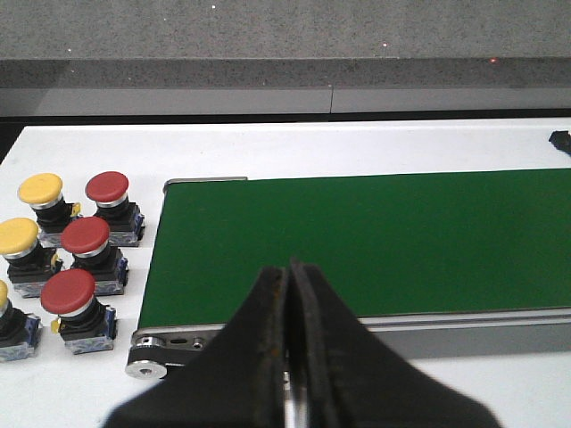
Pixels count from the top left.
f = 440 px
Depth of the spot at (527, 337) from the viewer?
~359 mm
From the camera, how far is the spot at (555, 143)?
~555 mm
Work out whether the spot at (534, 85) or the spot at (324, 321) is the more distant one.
the spot at (534, 85)
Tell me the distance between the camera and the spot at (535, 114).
~612 mm
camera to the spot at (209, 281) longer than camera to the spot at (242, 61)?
no
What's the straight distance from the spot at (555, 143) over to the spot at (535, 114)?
~74 mm
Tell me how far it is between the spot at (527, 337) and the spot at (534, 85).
~352 mm
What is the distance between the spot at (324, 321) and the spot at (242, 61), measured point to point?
~489 mm
